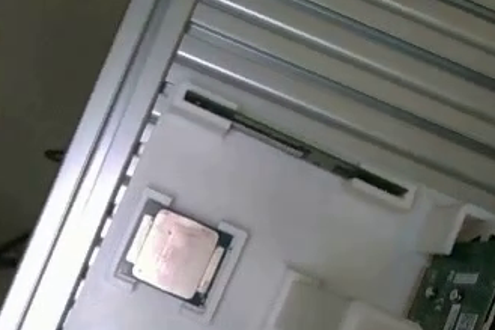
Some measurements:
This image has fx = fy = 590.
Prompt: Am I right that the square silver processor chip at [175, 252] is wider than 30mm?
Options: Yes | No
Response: Yes

